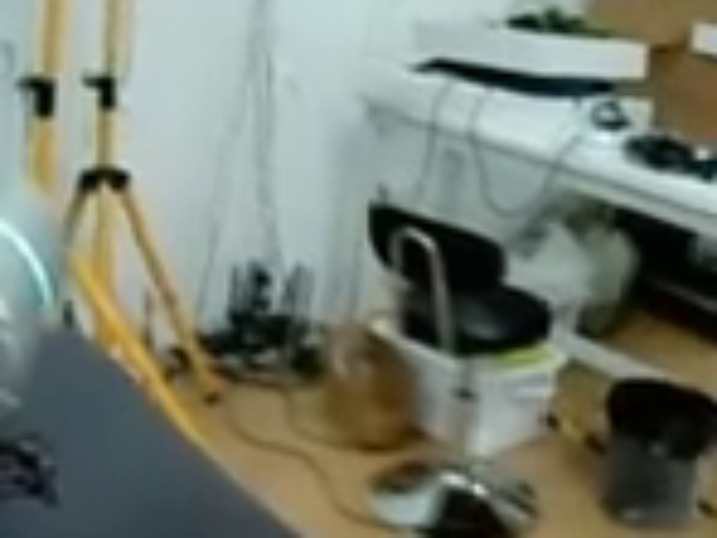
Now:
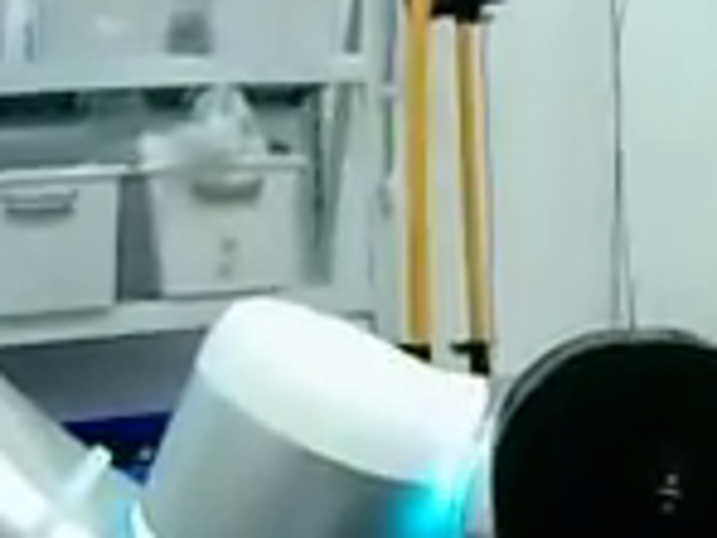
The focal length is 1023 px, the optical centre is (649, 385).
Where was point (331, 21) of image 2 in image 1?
out of view
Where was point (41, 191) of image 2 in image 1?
out of view
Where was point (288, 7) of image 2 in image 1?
out of view
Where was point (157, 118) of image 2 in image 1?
out of view
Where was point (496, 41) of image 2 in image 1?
out of view
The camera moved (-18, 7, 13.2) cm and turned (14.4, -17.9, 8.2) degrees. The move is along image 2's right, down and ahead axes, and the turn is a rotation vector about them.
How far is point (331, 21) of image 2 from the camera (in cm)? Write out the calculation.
In image 1: out of view, so can't triangulate
Estimated depth ≈ 158.6 cm
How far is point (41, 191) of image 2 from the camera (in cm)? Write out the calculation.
In image 1: out of view, so can't triangulate
Estimated depth ≈ 132.5 cm
